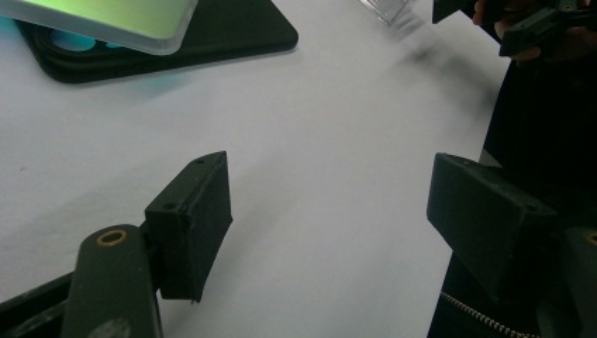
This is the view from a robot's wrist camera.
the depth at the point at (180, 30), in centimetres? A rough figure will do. 16 centimetres
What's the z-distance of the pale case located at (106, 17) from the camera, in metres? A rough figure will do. 0.14 metres
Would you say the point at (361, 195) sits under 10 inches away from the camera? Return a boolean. true
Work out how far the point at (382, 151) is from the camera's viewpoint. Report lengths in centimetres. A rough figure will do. 22 centimetres
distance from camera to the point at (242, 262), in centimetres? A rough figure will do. 14 centimetres
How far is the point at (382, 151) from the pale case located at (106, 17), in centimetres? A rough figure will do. 18 centimetres
